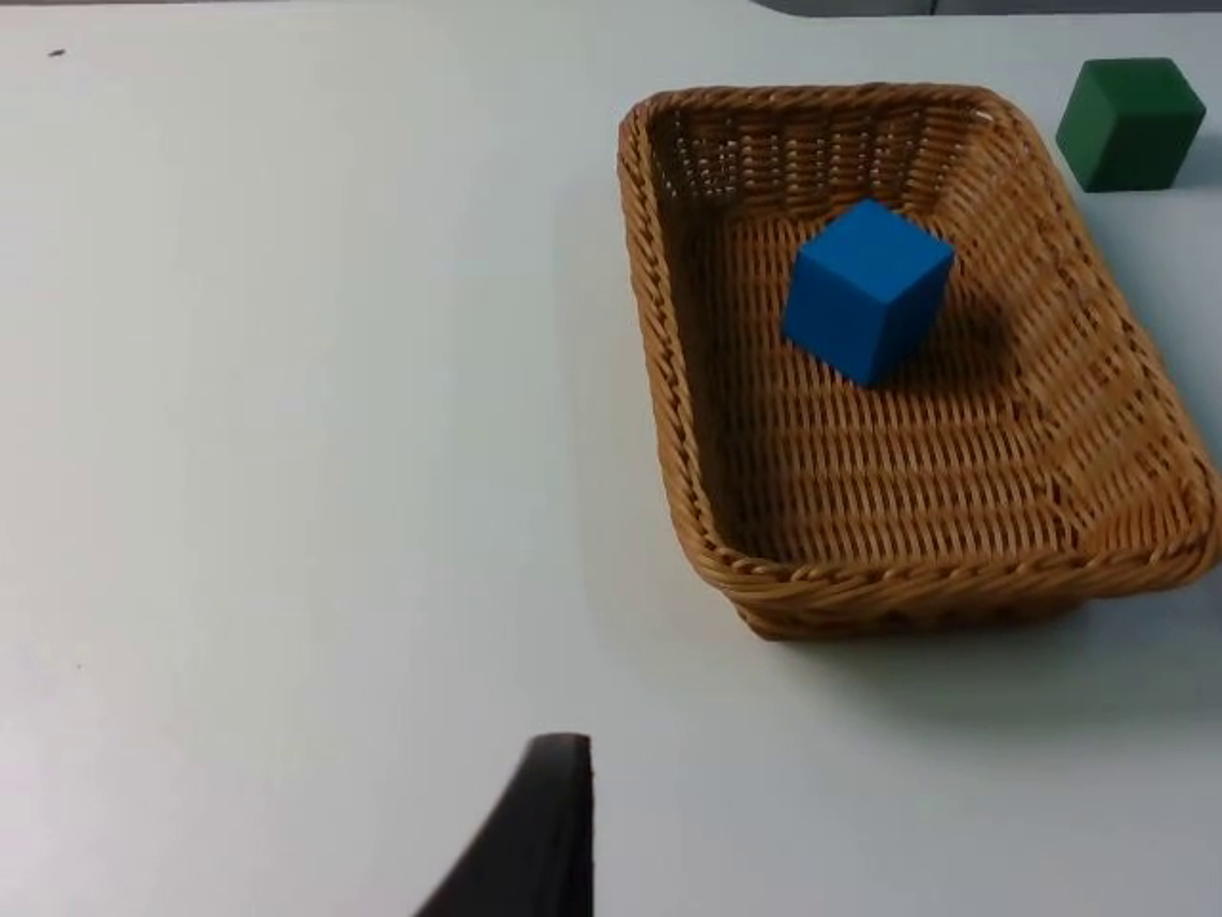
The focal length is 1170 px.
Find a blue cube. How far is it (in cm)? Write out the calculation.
Location: (865, 291)
Opposite edges: (821, 361), (906, 218)
Span in pixels = √((906 − 821)² + (361 − 218)²) = 166 px
Real span ≈ 7.3 cm
Distance from the camera = focal length × real span / span in pixels = 1170 × 7.3 / 166 = 51.5 cm
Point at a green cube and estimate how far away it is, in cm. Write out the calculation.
Location: (1131, 125)
Opposite edges: (1131, 58), (1131, 190)
Span in pixels = 190 − 58 = 132 px
Real span ≈ 7.0 cm
Distance from the camera = focal length × real span / span in pixels = 1170 × 7.0 / 132 = 62.0 cm
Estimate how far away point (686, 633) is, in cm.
46.4
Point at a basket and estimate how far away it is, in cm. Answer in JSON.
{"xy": [900, 363], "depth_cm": 54.4}
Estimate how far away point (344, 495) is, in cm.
50.3
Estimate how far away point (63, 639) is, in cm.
45.6
